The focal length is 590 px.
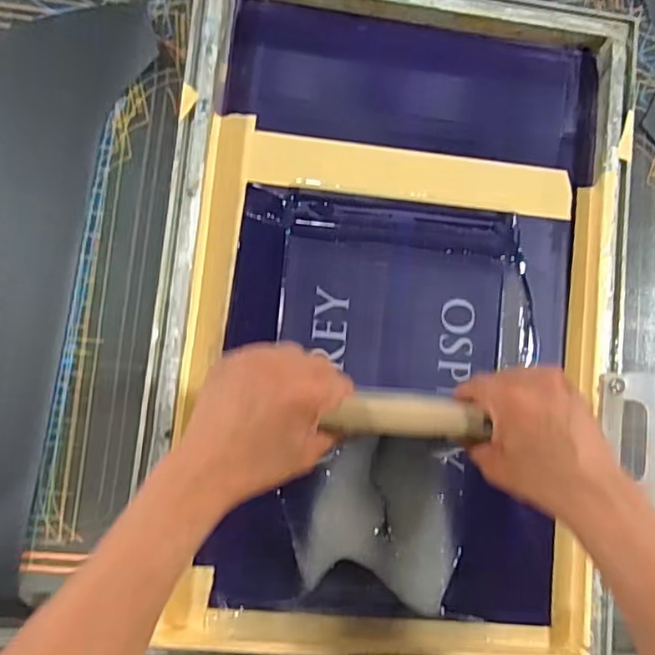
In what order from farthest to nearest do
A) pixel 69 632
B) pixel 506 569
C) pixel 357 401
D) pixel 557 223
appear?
pixel 557 223 → pixel 506 569 → pixel 357 401 → pixel 69 632

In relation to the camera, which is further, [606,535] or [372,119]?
[372,119]

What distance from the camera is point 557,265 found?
54.2 centimetres

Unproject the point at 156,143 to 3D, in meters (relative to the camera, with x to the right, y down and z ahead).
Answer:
(-0.148, -0.161, 0.562)

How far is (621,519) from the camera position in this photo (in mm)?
330

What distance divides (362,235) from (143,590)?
1.117 ft

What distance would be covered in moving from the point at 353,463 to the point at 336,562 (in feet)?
0.278

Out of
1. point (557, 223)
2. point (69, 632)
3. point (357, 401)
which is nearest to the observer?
point (69, 632)

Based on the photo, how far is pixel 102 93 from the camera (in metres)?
0.566

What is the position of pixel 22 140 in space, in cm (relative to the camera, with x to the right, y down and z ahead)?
(-26.0, -15.9, 56.2)

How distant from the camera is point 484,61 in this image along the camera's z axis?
22.64 inches

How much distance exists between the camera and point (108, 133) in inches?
22.16

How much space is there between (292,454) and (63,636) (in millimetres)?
153

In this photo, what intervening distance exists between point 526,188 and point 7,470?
51.2 centimetres

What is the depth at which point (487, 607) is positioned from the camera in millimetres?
486

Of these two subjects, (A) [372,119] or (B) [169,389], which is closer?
(B) [169,389]

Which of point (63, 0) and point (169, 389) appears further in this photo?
point (63, 0)

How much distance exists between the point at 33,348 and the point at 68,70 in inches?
9.68

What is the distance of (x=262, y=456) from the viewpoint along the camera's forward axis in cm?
36.8

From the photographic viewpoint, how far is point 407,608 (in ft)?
1.590

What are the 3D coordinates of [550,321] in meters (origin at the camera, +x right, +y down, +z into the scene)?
(0.207, -0.005, 0.530)

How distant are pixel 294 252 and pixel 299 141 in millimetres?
103

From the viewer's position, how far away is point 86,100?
0.565 m
